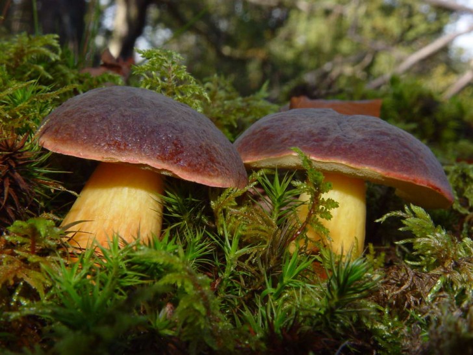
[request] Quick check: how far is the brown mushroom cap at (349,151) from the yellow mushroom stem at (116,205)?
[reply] Approximately 7.7 cm
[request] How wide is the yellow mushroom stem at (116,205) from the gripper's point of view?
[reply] Approximately 2.6 cm
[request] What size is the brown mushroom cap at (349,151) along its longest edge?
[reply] Approximately 6.9 cm
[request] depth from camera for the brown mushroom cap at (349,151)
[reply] Approximately 14.1 cm
